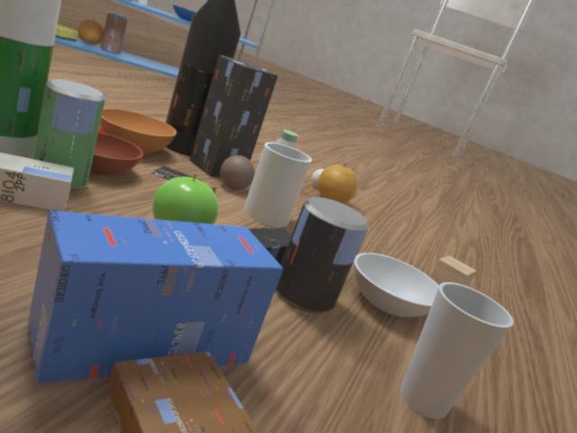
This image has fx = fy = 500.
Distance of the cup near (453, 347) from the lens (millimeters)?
413
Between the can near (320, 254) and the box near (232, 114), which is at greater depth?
box
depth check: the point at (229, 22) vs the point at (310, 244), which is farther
point at (229, 22)
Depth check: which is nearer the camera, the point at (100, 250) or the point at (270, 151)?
point at (100, 250)
